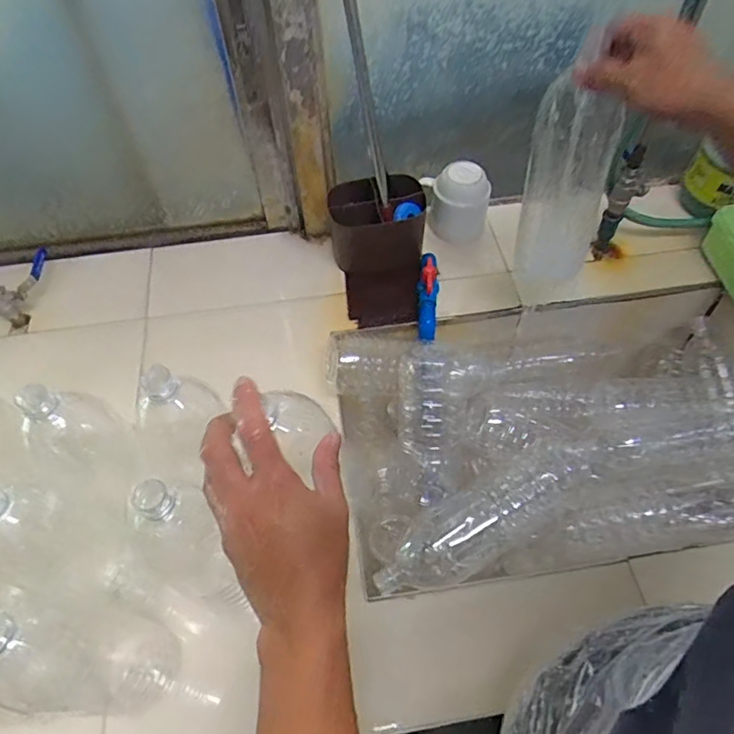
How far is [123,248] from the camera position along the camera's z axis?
975 mm

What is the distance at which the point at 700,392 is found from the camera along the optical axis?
0.795m

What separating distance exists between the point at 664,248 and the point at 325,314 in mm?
637

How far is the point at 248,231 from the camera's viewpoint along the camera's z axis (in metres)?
1.005

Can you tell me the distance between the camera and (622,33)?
0.487m

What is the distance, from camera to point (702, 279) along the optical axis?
0.938 m

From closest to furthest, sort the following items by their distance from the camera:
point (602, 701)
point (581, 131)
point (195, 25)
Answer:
point (602, 701) < point (581, 131) < point (195, 25)

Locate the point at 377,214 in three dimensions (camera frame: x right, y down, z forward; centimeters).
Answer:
(1.7, -24.3, 85.0)

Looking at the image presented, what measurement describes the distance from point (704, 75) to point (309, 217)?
0.628 m

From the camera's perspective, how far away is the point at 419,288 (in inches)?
33.74

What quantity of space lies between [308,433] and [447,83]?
678 mm

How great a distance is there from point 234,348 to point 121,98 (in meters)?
0.409

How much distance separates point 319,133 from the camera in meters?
0.826

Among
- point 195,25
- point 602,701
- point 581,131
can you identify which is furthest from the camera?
point 195,25

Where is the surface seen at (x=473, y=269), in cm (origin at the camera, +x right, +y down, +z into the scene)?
(20.1, -18.4, 100.6)

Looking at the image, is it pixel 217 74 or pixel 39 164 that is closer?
pixel 217 74

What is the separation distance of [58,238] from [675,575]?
108.3cm

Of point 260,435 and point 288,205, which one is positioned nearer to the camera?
point 260,435

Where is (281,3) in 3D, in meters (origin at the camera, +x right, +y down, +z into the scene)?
(-0.105, -0.446, 0.654)

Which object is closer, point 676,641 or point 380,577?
point 676,641

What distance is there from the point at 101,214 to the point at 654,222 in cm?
98.2

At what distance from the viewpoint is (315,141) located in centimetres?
83.1

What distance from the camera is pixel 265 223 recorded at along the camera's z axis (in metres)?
0.993
